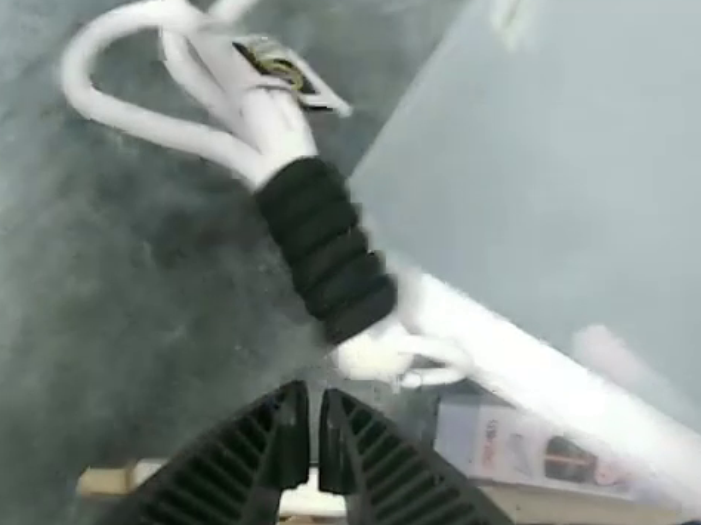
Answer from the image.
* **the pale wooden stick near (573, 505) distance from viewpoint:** 15.2 cm
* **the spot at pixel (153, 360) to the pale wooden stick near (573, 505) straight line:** 10.8 cm
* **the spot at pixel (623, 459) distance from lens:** 14.2 cm
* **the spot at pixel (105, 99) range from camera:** 17.8 cm
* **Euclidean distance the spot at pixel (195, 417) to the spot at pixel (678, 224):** 13.1 cm
